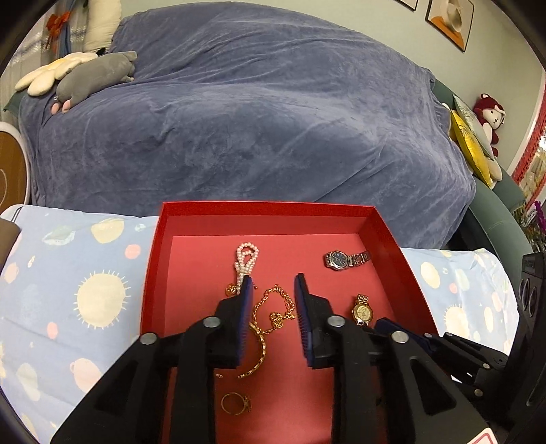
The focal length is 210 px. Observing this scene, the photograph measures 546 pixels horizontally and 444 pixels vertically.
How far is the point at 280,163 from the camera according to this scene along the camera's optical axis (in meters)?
0.601

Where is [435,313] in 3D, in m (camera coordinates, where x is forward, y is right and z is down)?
(0.210, 0.222, 0.114)

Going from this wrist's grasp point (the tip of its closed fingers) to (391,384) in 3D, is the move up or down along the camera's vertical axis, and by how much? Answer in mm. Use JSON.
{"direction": "down", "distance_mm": 20}

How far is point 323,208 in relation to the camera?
22.6 centimetres

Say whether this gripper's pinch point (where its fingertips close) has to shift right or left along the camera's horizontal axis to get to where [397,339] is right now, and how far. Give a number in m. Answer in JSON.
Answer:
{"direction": "right", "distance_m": 0.049}

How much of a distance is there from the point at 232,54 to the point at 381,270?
3.195ft

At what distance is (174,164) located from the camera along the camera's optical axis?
22.71 inches

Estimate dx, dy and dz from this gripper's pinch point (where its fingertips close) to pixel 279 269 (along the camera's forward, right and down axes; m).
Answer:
(0.083, 0.006, 0.006)

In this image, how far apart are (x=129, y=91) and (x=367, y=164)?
90.9 centimetres

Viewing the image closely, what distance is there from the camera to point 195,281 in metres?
0.186

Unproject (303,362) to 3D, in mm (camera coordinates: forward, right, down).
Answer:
(155, 25, 115)

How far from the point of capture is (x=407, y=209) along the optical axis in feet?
2.332

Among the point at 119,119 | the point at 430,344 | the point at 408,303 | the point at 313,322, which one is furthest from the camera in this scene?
the point at 119,119

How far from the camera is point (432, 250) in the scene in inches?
11.83

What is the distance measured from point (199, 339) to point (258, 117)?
0.594 meters

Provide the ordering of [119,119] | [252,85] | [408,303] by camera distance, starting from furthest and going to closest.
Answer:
[252,85] → [119,119] → [408,303]

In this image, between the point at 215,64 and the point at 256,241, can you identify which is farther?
the point at 215,64

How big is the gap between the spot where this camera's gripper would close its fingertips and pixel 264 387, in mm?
93

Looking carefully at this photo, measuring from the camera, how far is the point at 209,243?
0.216 metres

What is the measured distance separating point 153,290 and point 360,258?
8.55 inches

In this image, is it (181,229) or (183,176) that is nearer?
(181,229)

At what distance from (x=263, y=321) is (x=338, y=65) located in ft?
3.540

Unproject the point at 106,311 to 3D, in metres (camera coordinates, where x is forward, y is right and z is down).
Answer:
(0.141, -0.157, 0.076)

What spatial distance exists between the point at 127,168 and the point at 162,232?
0.582 metres

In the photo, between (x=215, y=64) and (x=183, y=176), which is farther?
(x=215, y=64)

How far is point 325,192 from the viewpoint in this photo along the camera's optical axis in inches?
25.89

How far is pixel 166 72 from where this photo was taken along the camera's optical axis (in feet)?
2.233
